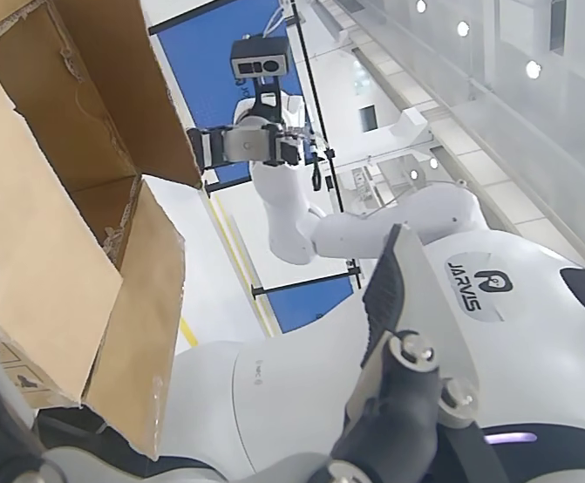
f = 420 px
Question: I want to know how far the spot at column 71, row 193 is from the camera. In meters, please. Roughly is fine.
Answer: It's roughly 0.50 m from the lens.

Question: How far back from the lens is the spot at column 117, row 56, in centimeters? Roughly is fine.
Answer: That's 39 cm.

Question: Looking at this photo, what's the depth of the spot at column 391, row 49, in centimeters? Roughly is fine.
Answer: I'd say 699 cm.

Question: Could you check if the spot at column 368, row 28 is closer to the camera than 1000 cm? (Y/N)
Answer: Y.

